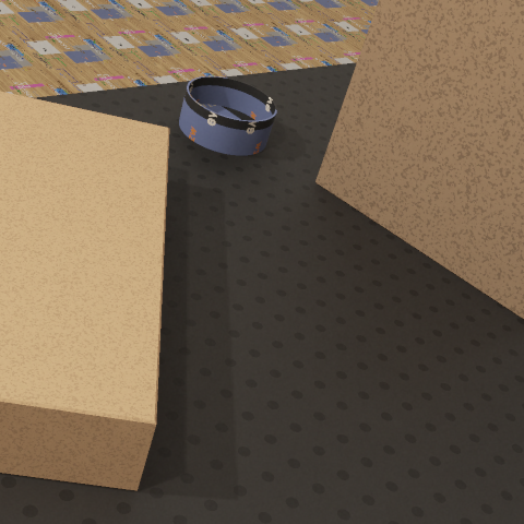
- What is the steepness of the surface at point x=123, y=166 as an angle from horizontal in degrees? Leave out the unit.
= 0
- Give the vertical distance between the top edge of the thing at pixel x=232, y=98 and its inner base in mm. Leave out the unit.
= 17
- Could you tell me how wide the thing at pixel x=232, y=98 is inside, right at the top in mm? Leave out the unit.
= 49
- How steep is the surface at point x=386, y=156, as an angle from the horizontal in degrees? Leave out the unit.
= 90
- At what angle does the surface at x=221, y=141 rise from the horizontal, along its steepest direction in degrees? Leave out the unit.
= 89
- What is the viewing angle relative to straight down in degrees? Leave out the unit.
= 57
